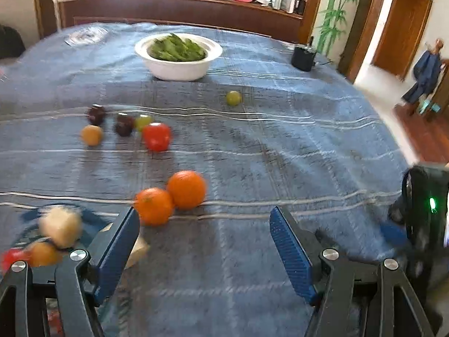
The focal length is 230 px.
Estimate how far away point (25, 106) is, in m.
0.309
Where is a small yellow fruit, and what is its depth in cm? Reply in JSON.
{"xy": [92, 135], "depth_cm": 26.5}
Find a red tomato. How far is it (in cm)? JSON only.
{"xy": [156, 136], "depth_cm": 26.7}
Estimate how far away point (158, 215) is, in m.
0.203
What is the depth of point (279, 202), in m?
0.243
